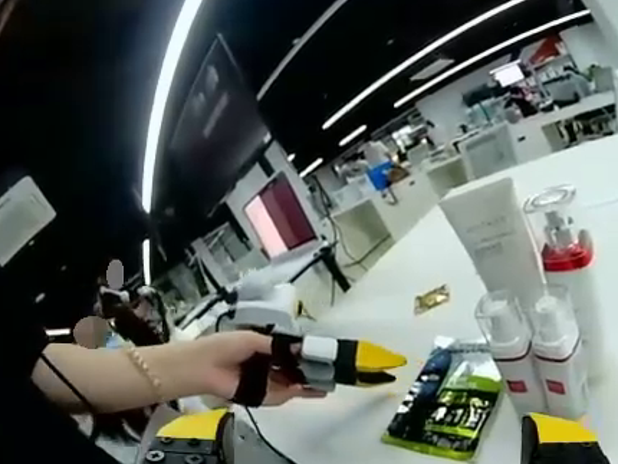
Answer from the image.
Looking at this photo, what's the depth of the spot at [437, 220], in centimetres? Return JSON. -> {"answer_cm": 90.4}
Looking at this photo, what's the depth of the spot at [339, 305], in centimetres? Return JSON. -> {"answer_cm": 73.8}
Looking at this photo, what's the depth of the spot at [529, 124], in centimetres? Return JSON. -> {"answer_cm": 190.2}
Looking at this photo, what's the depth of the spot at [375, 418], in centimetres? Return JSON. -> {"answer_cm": 29.2}
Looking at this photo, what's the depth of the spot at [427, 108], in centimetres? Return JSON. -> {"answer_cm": 510.7}
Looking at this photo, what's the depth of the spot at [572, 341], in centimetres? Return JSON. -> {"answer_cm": 12.2}
